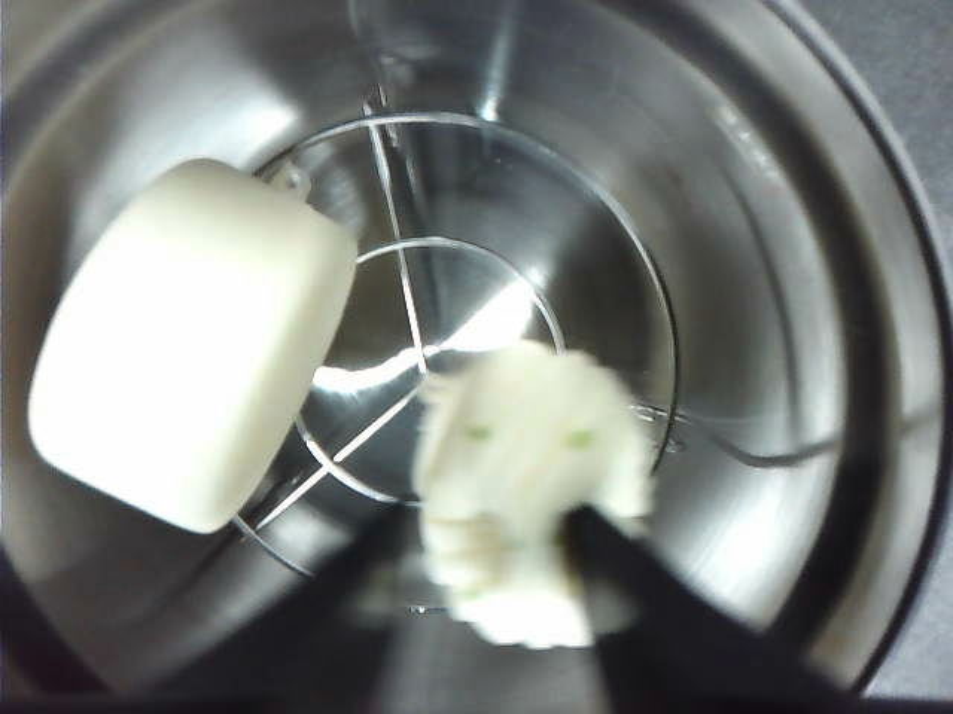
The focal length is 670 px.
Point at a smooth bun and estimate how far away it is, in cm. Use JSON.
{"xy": [186, 342], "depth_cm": 9.9}
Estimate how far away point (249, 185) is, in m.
0.110
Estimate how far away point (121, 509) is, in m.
0.131
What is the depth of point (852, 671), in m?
0.111
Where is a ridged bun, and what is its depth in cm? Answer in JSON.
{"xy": [529, 493], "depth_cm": 10.9}
